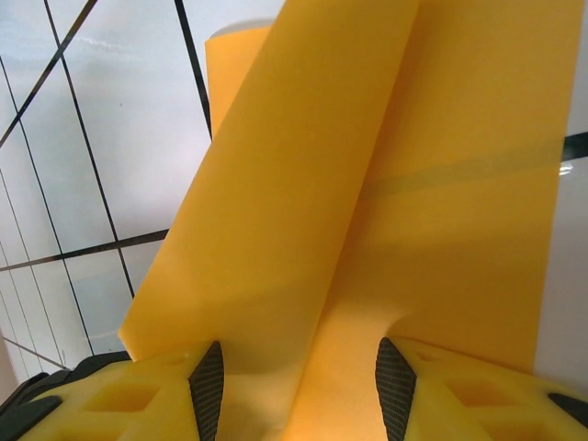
nearer item, the spot at <175, 68> vs the spot at <491, 198>: the spot at <491, 198>
distance from the V-shaped paper at <413, 183> to the spot at <63, 202>: 22.6 cm
the spot at <333, 269> observed depth: 9.3 cm
the V-shaped paper at <413, 183> depth from viewpoint: 7.8 cm
the spot at <491, 198> distance from the spot at <175, 68>: 10.6 cm
the spot at <333, 269>–the spot at <44, 82> distance: 20.6 cm
